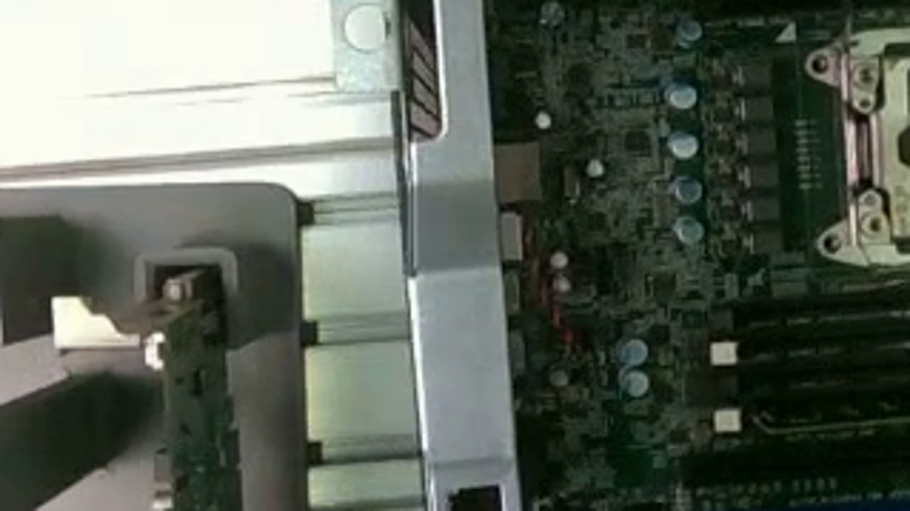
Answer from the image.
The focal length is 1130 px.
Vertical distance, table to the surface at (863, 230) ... 0.020 metres
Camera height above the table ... 0.364 metres
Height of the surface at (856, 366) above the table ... 0.016 metres
